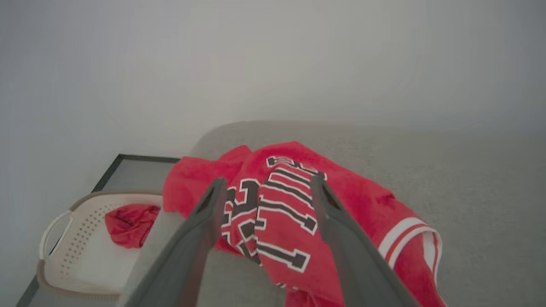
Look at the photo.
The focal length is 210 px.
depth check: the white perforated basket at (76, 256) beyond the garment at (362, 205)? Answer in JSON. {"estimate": true}
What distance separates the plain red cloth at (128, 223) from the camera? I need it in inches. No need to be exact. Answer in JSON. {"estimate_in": 21}
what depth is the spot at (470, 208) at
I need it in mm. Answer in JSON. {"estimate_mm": 255}
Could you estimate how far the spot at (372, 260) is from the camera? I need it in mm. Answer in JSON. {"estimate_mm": 62}
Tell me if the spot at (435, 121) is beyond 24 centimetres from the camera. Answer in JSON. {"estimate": true}
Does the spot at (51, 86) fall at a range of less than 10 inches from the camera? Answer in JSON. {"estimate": false}
